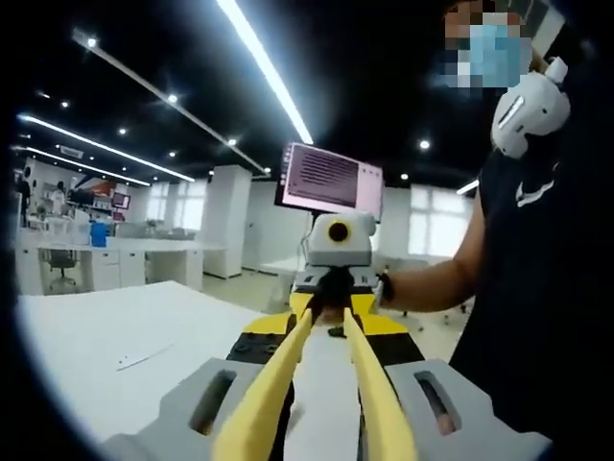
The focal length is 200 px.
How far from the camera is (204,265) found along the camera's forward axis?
397.5cm

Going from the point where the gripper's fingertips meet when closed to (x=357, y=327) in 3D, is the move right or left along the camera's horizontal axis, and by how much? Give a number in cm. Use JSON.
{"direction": "right", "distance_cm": 1.9}

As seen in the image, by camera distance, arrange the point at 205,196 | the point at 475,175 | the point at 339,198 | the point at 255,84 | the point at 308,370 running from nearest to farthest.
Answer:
the point at 308,370 < the point at 339,198 < the point at 255,84 < the point at 475,175 < the point at 205,196

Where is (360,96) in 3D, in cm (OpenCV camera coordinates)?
(49.5, -172.3, 224.4)

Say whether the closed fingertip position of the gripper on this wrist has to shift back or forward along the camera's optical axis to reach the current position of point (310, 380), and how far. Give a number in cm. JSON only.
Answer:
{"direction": "forward", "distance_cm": 32.3}

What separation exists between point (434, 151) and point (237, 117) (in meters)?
3.521

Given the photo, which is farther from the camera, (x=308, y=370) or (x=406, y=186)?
(x=406, y=186)

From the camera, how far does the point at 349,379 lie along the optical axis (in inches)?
18.19

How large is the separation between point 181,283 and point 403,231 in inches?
188.17

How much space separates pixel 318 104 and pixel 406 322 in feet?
11.092

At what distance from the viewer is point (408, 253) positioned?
15.067 feet

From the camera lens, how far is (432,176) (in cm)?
420.9

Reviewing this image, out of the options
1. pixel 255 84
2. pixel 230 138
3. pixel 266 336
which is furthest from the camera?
pixel 230 138

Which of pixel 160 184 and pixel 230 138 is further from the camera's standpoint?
pixel 160 184

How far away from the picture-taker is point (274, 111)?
2.660m

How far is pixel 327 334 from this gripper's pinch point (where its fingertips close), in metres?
0.754

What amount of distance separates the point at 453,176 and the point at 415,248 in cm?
199.2

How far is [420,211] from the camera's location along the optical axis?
468.9 cm

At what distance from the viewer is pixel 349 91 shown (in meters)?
2.177

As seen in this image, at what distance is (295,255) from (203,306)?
392.3 centimetres

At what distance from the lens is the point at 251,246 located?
490.2cm

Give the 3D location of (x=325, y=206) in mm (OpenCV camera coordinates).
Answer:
(15, -107, 1010)

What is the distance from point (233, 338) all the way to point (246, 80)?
8.935 ft

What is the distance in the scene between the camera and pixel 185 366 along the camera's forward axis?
1.203 ft

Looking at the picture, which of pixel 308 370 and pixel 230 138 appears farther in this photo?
pixel 230 138

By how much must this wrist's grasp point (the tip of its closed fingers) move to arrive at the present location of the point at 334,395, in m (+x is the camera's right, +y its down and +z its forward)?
(0.033, 0.382, 0.266)

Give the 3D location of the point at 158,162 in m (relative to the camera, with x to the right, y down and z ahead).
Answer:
(-4.485, -1.766, 3.987)
